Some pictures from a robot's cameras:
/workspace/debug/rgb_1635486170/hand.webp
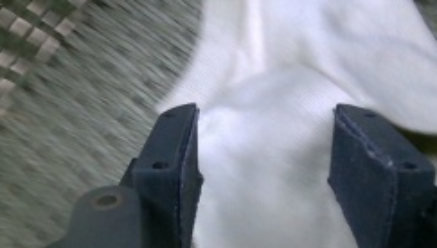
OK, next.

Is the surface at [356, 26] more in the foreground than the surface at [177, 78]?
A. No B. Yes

B.

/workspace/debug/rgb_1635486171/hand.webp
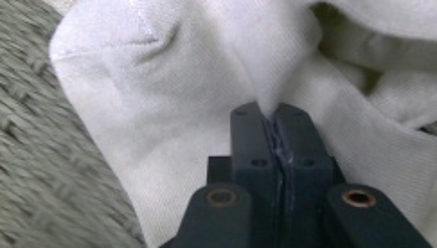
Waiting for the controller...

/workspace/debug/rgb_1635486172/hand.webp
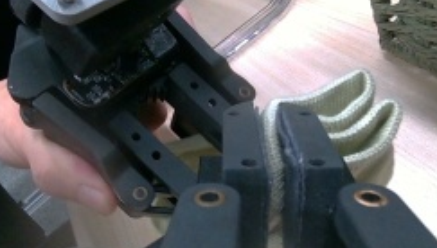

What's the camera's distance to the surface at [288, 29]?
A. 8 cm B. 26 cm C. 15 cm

B.

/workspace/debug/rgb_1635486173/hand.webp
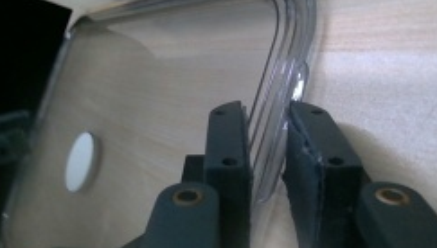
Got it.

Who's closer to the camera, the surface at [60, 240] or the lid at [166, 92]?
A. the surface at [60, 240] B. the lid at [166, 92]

B.

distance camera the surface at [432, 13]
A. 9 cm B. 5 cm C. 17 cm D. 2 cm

A.

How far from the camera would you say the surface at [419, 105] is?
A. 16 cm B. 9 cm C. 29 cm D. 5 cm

B.

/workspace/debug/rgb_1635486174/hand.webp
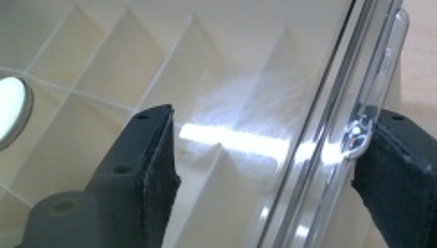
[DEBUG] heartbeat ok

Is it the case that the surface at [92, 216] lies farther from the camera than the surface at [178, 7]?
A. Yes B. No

B.

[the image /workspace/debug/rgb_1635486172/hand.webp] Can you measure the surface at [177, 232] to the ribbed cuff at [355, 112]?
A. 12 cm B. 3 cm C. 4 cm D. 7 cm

D.

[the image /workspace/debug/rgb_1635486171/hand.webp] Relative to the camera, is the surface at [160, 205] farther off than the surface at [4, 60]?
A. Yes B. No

B.

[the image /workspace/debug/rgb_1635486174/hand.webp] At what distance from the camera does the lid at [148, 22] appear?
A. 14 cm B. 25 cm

B.

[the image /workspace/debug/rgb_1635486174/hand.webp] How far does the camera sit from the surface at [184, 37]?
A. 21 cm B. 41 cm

A.

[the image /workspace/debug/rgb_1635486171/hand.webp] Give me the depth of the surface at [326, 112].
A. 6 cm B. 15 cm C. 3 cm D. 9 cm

D.

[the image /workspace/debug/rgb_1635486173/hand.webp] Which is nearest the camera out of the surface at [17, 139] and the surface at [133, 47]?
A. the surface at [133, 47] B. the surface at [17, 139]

A.

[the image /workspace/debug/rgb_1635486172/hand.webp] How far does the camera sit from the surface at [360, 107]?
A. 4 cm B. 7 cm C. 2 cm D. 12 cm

D.

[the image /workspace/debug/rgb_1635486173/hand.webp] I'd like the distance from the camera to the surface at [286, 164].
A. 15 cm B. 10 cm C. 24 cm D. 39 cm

B.

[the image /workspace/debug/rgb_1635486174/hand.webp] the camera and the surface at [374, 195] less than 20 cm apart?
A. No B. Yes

B.

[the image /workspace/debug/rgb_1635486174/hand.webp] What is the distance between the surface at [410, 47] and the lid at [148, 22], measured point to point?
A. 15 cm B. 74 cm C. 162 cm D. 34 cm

A.

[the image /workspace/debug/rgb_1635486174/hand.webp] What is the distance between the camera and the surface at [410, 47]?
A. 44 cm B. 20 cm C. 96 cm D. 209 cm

B.

